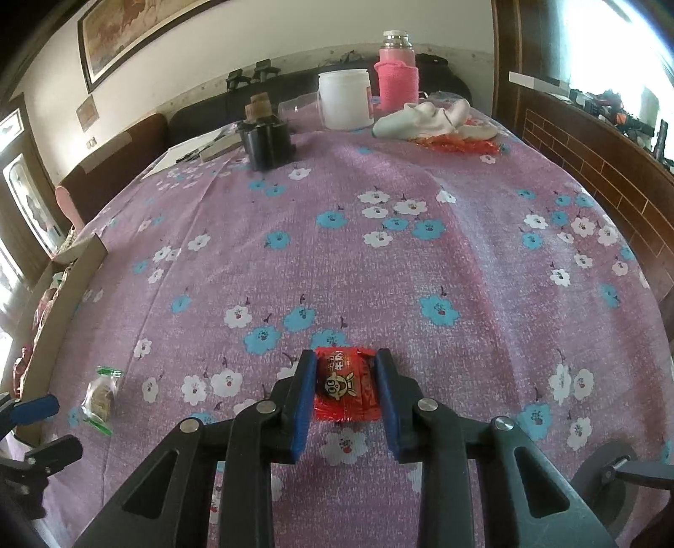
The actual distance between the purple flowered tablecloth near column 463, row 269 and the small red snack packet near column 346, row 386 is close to 0.109 m.
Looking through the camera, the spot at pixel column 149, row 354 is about 0.145 m away.
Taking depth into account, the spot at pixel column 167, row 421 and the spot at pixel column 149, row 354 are 0.057 m apart.
